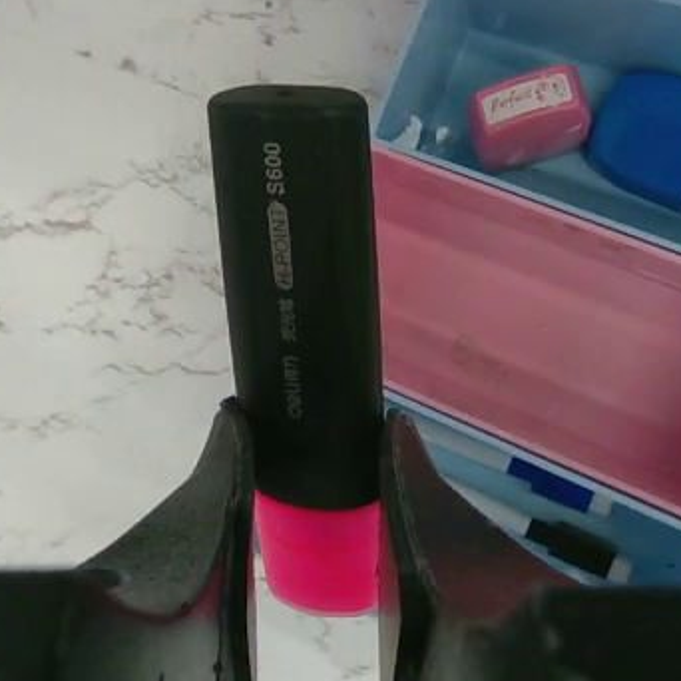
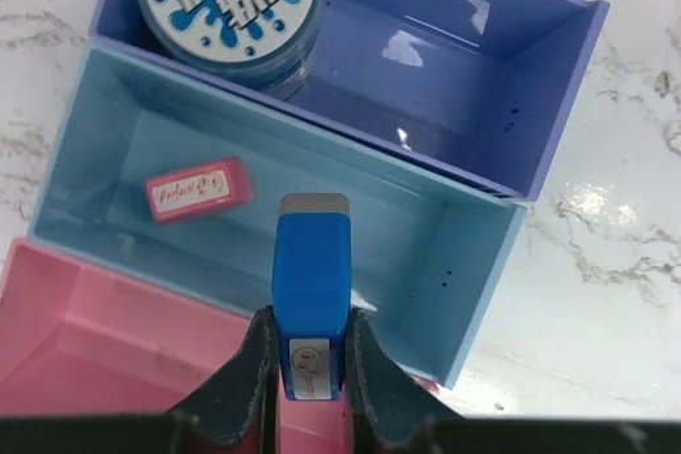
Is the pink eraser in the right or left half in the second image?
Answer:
left
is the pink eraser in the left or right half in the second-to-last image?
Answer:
right
